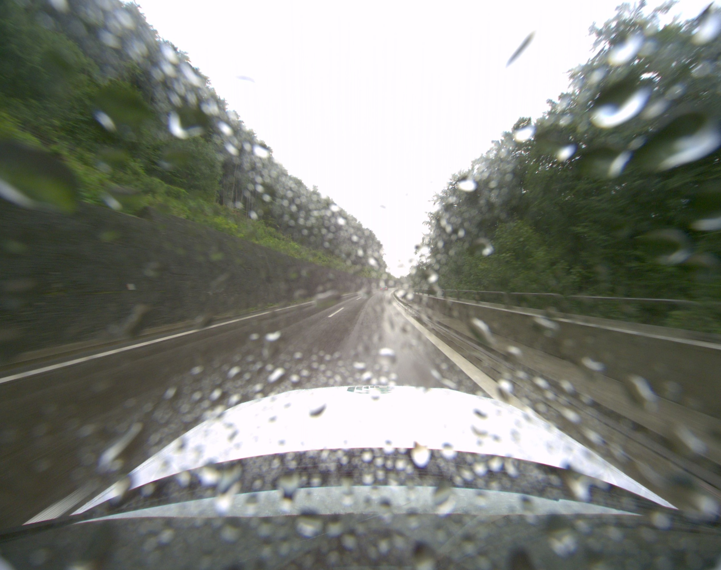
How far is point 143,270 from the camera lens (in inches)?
394

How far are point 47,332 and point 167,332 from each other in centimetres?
281

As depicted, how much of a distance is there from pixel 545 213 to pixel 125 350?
117 feet

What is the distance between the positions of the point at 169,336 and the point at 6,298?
11.1 ft

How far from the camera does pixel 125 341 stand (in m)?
7.57

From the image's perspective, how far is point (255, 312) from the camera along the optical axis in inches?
628

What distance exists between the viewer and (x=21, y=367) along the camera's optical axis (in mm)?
5282

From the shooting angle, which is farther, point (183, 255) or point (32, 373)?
point (183, 255)

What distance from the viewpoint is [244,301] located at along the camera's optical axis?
1681 centimetres

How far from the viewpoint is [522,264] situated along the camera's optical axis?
16.0 m

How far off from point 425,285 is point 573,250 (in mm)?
21813

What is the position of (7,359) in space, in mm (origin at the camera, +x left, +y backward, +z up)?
(7457, -5615, -1559)

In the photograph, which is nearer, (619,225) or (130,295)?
(130,295)

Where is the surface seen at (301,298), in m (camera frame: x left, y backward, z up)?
(6.25, -26.45, -1.48)

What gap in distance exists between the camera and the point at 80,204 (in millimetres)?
8559

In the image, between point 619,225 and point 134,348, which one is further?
point 619,225

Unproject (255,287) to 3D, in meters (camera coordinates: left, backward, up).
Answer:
(7.66, -18.76, -0.24)

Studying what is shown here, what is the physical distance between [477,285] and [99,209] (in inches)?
750

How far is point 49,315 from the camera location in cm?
667

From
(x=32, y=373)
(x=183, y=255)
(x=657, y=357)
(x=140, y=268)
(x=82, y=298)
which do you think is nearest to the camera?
(x=657, y=357)

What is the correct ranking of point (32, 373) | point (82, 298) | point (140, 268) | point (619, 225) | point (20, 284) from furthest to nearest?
point (619, 225), point (140, 268), point (82, 298), point (20, 284), point (32, 373)

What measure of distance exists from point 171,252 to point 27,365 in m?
7.49

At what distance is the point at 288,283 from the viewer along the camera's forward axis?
26.0 m
